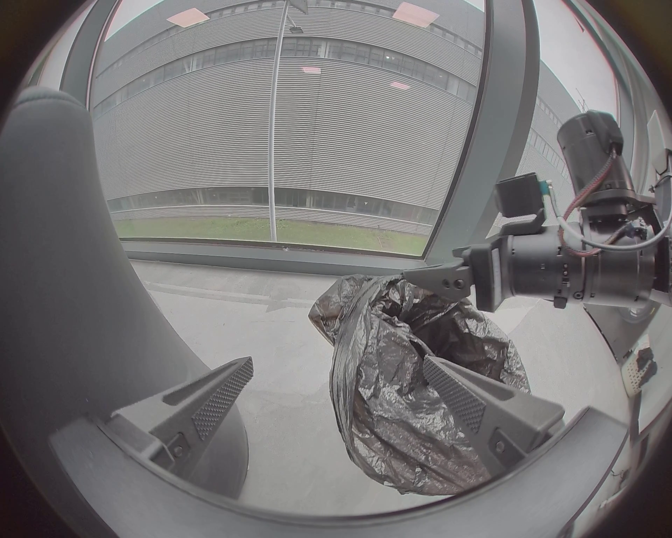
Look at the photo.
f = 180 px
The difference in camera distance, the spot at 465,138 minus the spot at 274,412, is 129 millimeters.
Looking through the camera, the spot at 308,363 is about 361 millimeters away.
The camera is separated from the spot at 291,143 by 419 millimeters.
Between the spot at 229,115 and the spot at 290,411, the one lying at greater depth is the spot at 229,115.
